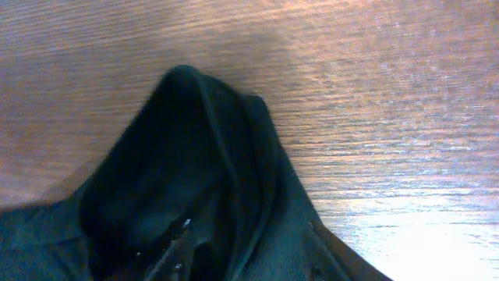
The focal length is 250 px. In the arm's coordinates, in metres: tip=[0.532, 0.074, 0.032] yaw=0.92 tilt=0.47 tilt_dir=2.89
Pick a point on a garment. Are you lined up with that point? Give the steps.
Garment: at (195, 168)
Where the gripper would land: (260, 208)
Offset right in the picture ≈ -0.037 m
Offset up in the picture ≈ 0.020 m
Picture right, in the arm's axes = (cos(yaw), sin(yaw)) = (cos(0.92), sin(0.92)) = (0.606, 0.796)
Picture up, in the arm's axes = (-sin(yaw), cos(yaw)) = (-0.796, 0.606)
Move = offset right × picture right + offset up × picture up = -0.037 × (0.606, 0.796) + 0.020 × (-0.796, 0.606) = (-0.038, -0.017) m
Goal = tip + move = (0.532, 0.074) + (-0.038, -0.017) = (0.494, 0.057) m
Distance to move = √((-0.038)² + (-0.017)²) = 0.042 m
Lined up (within 0.02 m)? 0.042 ≥ 0.02, so no
